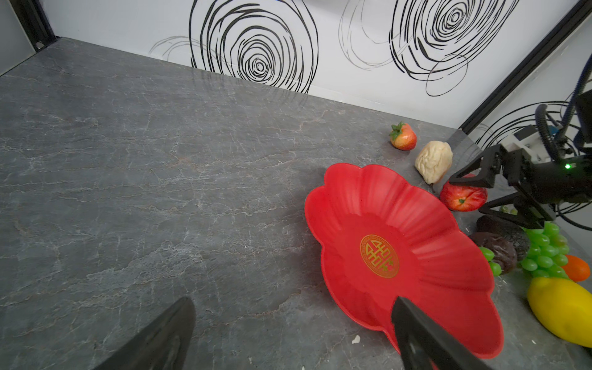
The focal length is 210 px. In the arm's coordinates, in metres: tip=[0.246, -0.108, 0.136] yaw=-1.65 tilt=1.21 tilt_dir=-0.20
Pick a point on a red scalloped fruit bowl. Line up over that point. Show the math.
Red scalloped fruit bowl: pixel (397, 248)
Where the gripper would land: (248, 348)
Error right in the image ≈ 0.207 m
Error up in the image ≈ 0.117 m
Image right, in the arm's axes = (cos(yaw), sin(yaw)) = (cos(-1.65), sin(-1.65)) = (-0.079, -0.997)
Image up, in the arm's axes = (-sin(yaw), cos(yaw)) = (0.997, -0.079)
Move = error right · image right + error up · image up = 0.207 · (-0.079, -0.997) + 0.117 · (0.997, -0.079) = (0.100, -0.216) m
Goal = tip + move = (0.246, -0.108) + (0.100, -0.216) = (0.346, -0.324) m
Length of the move = √(0.100² + (-0.216)²) = 0.238 m
Lined up already (within 0.02 m)? 0.238 ≥ 0.02, so no
